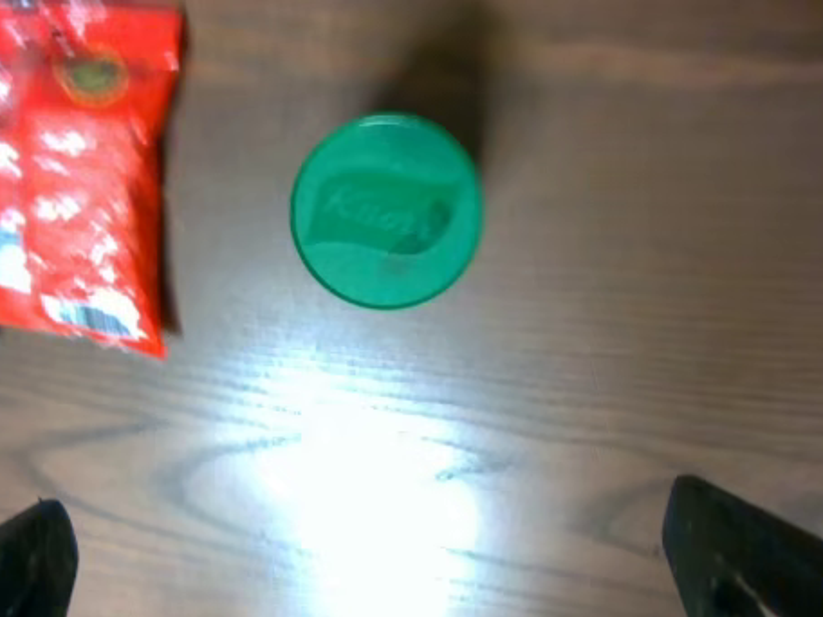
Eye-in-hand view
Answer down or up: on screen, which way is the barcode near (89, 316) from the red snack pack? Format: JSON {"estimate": "down"}
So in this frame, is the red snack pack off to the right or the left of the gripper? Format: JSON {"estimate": "left"}
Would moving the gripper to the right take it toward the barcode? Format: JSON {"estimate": false}
